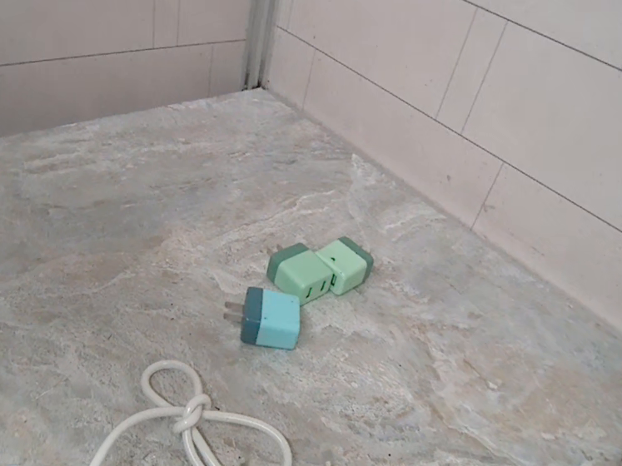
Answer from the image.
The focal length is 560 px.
Operator: Ranking the spot at pixel (x=24, y=400) and the spot at pixel (x=347, y=161) by distance from the camera, which comes out farther?
A: the spot at pixel (x=24, y=400)
B: the spot at pixel (x=347, y=161)
Robot: B
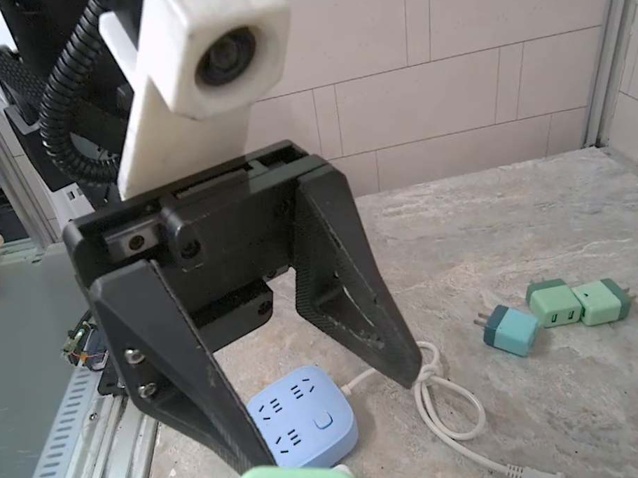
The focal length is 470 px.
Operator: Ranking the spot at pixel (x=245, y=181) and the spot at pixel (x=195, y=418) by distance from the camera, which comes out farther?
A: the spot at pixel (x=245, y=181)
B: the spot at pixel (x=195, y=418)
Robot: A
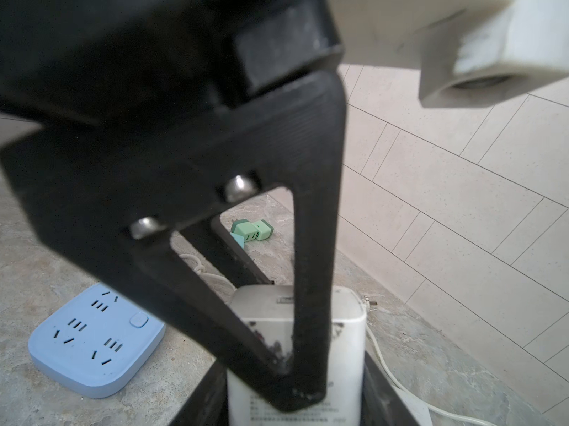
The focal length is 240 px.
Operator: Ranking the spot at pixel (x=438, y=266) and the spot at pixel (x=41, y=295) by distance from the camera, which comes out farther?
A: the spot at pixel (x=41, y=295)
B: the spot at pixel (x=438, y=266)
Robot: B
